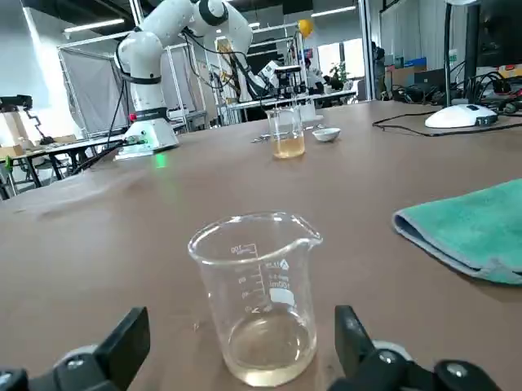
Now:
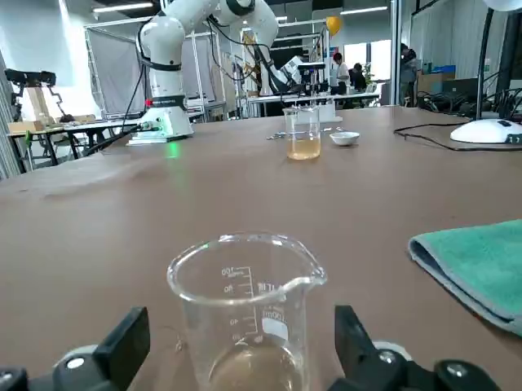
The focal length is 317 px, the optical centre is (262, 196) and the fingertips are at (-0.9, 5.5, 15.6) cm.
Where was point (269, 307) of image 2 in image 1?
[275, 277]
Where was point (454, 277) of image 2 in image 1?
[434, 242]
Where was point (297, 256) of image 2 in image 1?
[296, 226]
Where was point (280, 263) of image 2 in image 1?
[282, 236]
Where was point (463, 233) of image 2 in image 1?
[439, 204]
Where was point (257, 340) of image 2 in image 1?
[267, 310]
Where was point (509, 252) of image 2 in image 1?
[478, 215]
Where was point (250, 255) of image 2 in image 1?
[255, 233]
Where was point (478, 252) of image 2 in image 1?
[453, 218]
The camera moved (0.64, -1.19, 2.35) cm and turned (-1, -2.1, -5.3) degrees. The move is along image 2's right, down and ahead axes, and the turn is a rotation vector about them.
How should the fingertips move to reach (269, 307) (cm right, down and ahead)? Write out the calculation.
Match in image 1: (275, 277)
Lens distortion: small
With the camera's turn undone = (275, 277) rotated by (1, 2.1, 5.3) degrees = (279, 273)
Parallax in y = 273 - 307 = -34 px
Pixels from centre = 273 - 196 = 77 px
Depth = (focal length × move down - pixels from centre × move ahead) / parallax = (317 × (-1.19) - 77 × 2.35) / (-34) = (-377.23 - 180.95) / (-34) = -558.18 / (-34) = 16.4 cm
Right of the camera = (x - centre x) × depth / focal length = (269 - 262) × 16.4 / 317 = 0.4 cm
Down from the camera = (y - centre y) × depth / focal length = (307 - 196) × 16.4 / 317 = 5.7 cm
Offset = (right, down, depth) - fingertips = (0.4, 5.7, 16.4) - (-0.9, 5.5, 15.6) = (1.3, 0.2, 0.8) cm
Between the fingers? maybe
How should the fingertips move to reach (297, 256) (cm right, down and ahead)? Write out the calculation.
Match in image 1: (296, 226)
Lens distortion: small
With the camera's turn undone = (296, 226) rotated by (1, 2.1, 5.3) degrees = (305, 224)
Parallax in y = 224 - 256 = -32 px
Pixels from centre = 224 - 196 = 28 px
Depth = (focal length × move down - pixels from centre × move ahead) / parallax = (317 × (-1.19) - 28 × 2.35) / (-32) = (-377.23 - 65.8) / (-32) = -443.03 / (-32) = 13.8 cm
Right of the camera = (x - centre x) × depth / focal length = (297 - 262) × 13.8 / 317 = 1.5 cm
Down from the camera = (y - centre y) × depth / focal length = (256 - 196) × 13.8 / 317 = 2.6 cm
Offset = (right, down, depth) - fingertips = (1.5, 2.6, 13.8) - (-0.9, 5.5, 15.6) = (2.4, -2.9, -1.8) cm
Between the fingers? no
